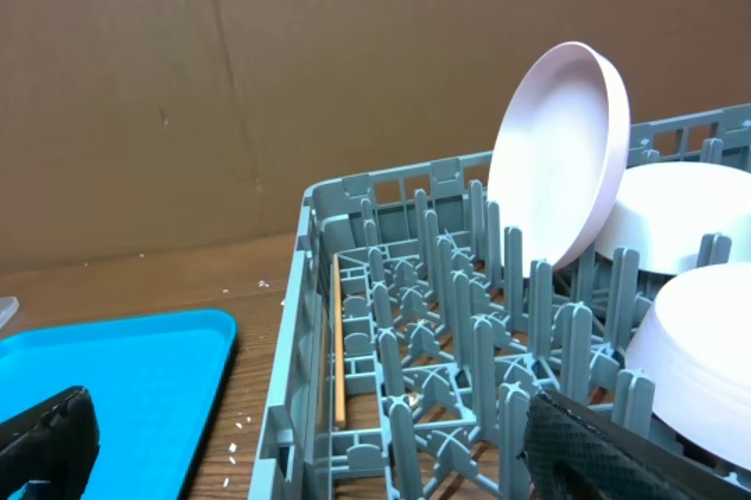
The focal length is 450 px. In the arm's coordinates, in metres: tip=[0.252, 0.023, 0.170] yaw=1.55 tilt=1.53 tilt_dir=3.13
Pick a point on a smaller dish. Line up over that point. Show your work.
Smaller dish: at (693, 348)
Spot straight below the gripper: below the image
Offset right in the image ≈ 0.165 m
Offset up in the image ≈ 0.101 m
Image right, in the arm's axes = (cos(yaw), sin(yaw)) = (cos(1.55), sin(1.55)) = (0.021, 1.000)
Image up, in the arm's axes = (-sin(yaw), cos(yaw)) = (-1.000, 0.021)
Move = offset right * image right + offset up * image up = 0.165 * (0.021, 1.000) + 0.101 * (-1.000, 0.021) = (-0.098, 0.167) m
Target = tip + move = (0.252, 0.023) + (-0.098, 0.167) = (0.154, 0.190) m
Length of the move = sqrt((-0.098)^2 + 0.167^2) = 0.194 m
Lined up before the move (within 0.02 m)? 0.194 >= 0.02, so no
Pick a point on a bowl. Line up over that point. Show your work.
Bowl: at (562, 139)
Spot straight below the gripper: below the image
Offset right in the image ≈ 0.197 m
Offset up in the image ≈ 0.303 m
Image right, in the arm's axes = (cos(yaw), sin(yaw)) = (cos(1.55), sin(1.55)) = (0.021, 1.000)
Image up, in the arm's axes = (-sin(yaw), cos(yaw)) = (-1.000, 0.021)
Move = offset right * image right + offset up * image up = 0.197 * (0.021, 1.000) + 0.303 * (-1.000, 0.021) = (-0.299, 0.203) m
Target = tip + move = (0.252, 0.023) + (-0.299, 0.203) = (-0.047, 0.226) m
Length of the move = sqrt((-0.299)^2 + 0.203^2) = 0.361 m
Lined up before the move (within 0.02 m)? 0.361 >= 0.02, so no
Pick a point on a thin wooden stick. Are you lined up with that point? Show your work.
Thin wooden stick: at (336, 272)
Spot straight below the gripper: below the image
Offset right in the image ≈ -0.009 m
Offset up in the image ≈ 0.345 m
Image right, in the arm's axes = (cos(yaw), sin(yaw)) = (cos(1.55), sin(1.55)) = (0.021, 1.000)
Image up, in the arm's axes = (-sin(yaw), cos(yaw)) = (-1.000, 0.021)
Move = offset right * image right + offset up * image up = -0.009 * (0.021, 1.000) + 0.345 * (-1.000, 0.021) = (-0.345, -0.002) m
Target = tip + move = (0.252, 0.023) + (-0.345, -0.002) = (-0.093, 0.021) m
Length of the move = sqrt((-0.345)^2 + (-0.002)^2) = 0.345 m
Lined up (within 0.02 m)? 0.345 >= 0.02, so no
